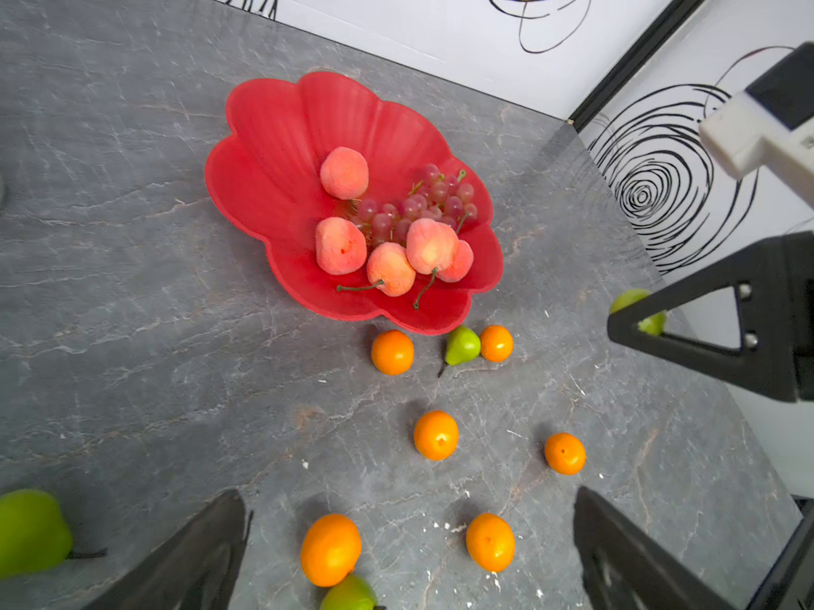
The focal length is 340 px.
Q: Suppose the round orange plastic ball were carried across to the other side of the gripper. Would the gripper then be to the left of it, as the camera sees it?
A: yes
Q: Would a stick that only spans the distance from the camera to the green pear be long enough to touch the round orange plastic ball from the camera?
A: yes
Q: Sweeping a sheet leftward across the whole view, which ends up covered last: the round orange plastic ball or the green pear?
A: the round orange plastic ball
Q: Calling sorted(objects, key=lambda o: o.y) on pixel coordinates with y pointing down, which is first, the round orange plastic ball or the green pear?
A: the green pear
